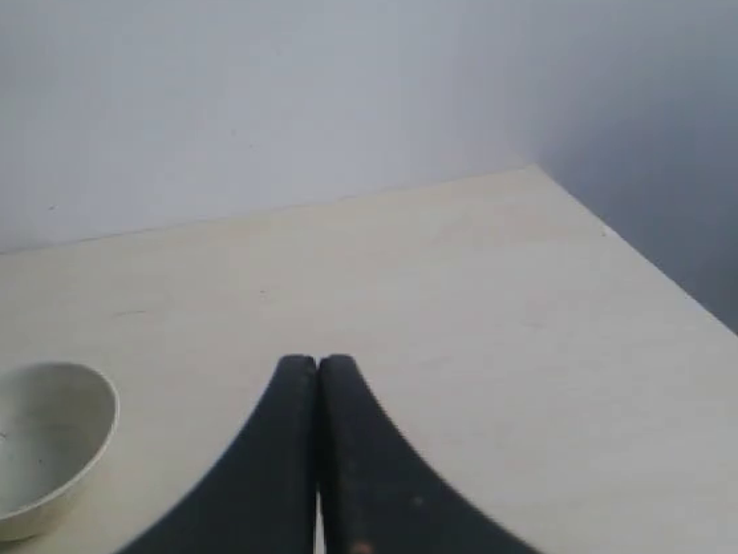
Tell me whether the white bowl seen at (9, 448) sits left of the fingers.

Yes

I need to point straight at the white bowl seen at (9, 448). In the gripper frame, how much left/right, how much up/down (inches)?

8.0 in left; 8.9 in down.

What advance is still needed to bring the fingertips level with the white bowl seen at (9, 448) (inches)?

10.5 in forward.

